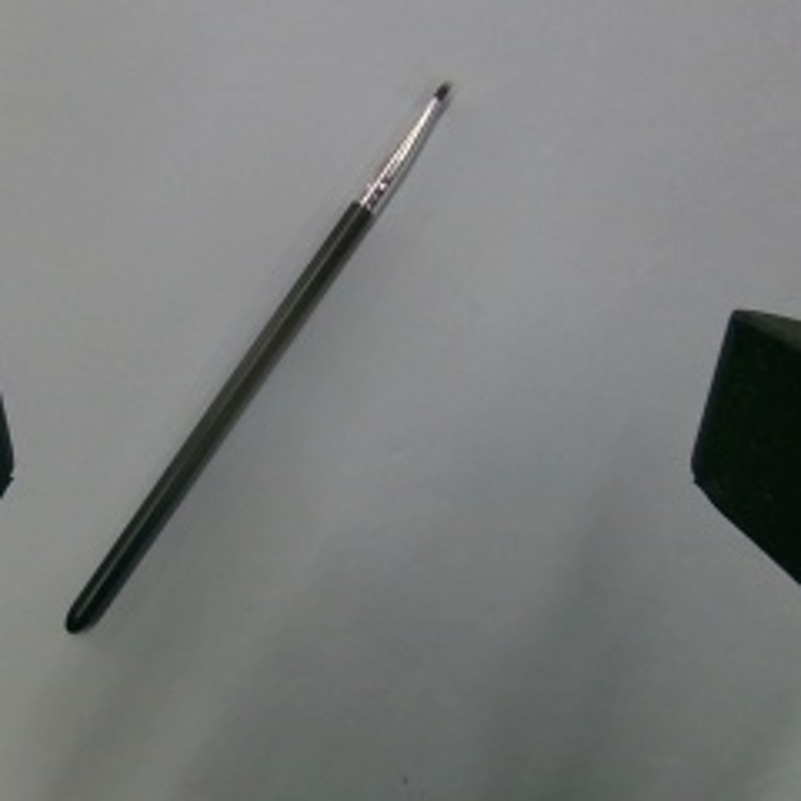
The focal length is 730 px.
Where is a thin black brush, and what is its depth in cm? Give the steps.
Position in the image: (245, 378)
Edges: (71, 632), (449, 86)
Size in pixels = √((449 - 71)² + (632 - 86)²) = 664 px
Real size ≈ 14.9 cm
Distance = focal length · real size / size in pixels = 730 · 14.9 / 664 = 16.4 cm
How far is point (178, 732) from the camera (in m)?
0.155
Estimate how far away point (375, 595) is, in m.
0.157
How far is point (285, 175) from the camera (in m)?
0.167
